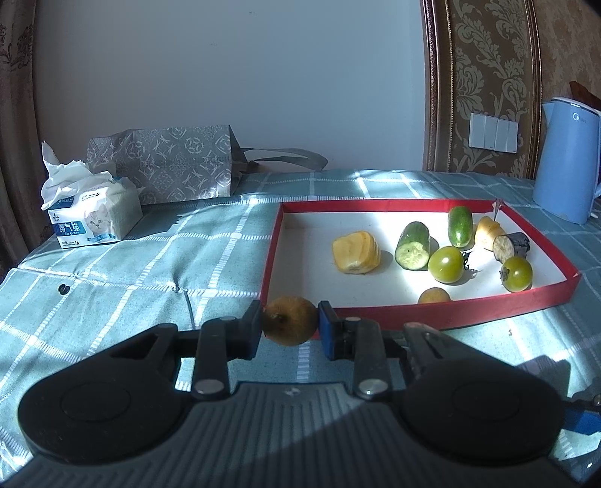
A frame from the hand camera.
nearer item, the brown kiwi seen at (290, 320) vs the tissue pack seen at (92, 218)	The brown kiwi.
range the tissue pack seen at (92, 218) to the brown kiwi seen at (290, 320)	33.4 cm.
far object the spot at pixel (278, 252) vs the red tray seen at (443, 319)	The spot at pixel (278, 252).
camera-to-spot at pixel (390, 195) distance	43.7 cm.
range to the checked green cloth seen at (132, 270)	27.9 cm.
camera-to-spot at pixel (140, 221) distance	39.7 cm.
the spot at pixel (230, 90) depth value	62.8 cm.
